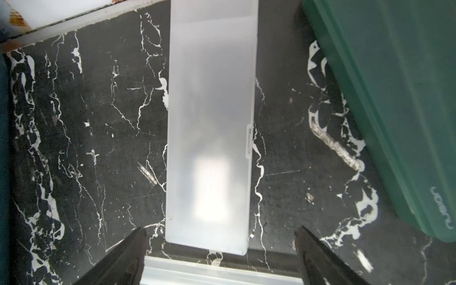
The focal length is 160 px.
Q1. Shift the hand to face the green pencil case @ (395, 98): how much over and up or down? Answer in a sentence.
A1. To line the gripper up with the green pencil case @ (395, 98), it should move 119 mm right and 65 mm up.

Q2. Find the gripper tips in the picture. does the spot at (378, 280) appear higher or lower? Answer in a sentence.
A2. In the picture, the spot at (378, 280) appears lower than the gripper tips.

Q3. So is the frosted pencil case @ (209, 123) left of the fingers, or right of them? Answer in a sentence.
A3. Horizontally, the frosted pencil case @ (209, 123) is offset from the gripper to the left.

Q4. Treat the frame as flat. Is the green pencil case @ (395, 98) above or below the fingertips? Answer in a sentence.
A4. In the frame, the green pencil case @ (395, 98) is above the fingertips.

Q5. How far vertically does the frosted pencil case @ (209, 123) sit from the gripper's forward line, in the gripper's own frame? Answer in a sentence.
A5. In the wrist view, the vertical jog that puts the tool tip in line with the frosted pencil case @ (209, 123) is 35 mm up.

